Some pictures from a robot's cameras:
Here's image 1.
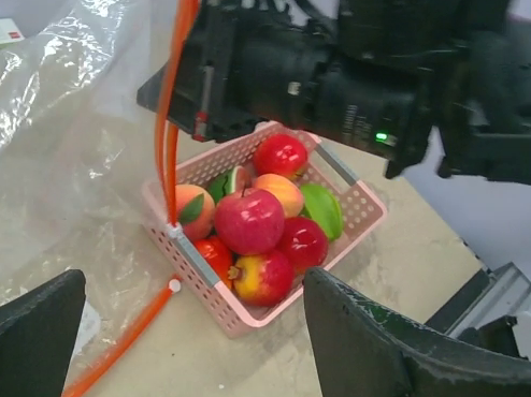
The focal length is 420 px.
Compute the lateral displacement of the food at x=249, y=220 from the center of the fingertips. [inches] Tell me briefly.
It comes to 2 inches to the right.

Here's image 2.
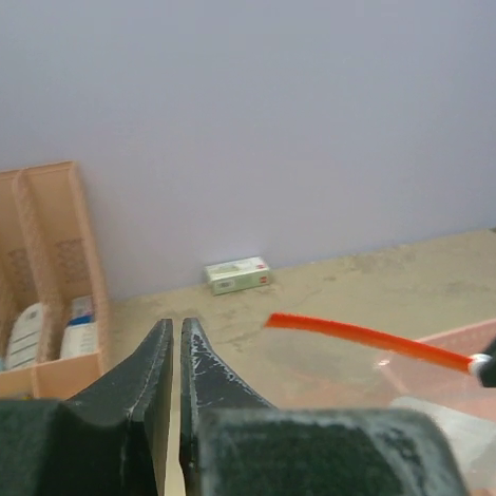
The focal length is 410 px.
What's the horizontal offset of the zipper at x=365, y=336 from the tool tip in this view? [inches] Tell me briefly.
Something like 5 inches to the right.

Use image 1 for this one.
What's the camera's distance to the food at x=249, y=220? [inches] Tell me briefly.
I'd estimate 18 inches.

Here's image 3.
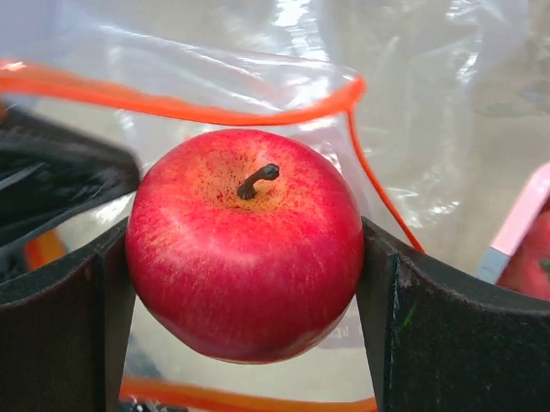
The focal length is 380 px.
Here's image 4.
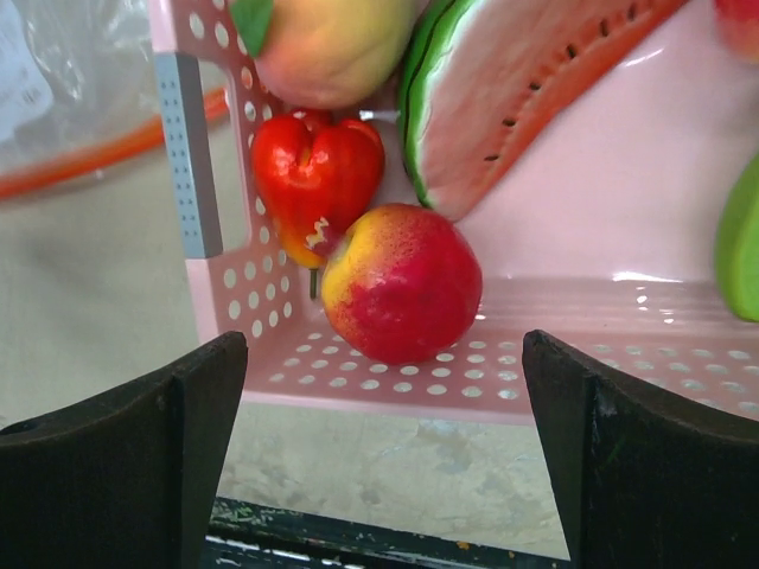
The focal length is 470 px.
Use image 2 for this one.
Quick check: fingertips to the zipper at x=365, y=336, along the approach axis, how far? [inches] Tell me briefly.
Around 3 inches forward.

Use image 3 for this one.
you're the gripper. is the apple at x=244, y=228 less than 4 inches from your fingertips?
Yep.

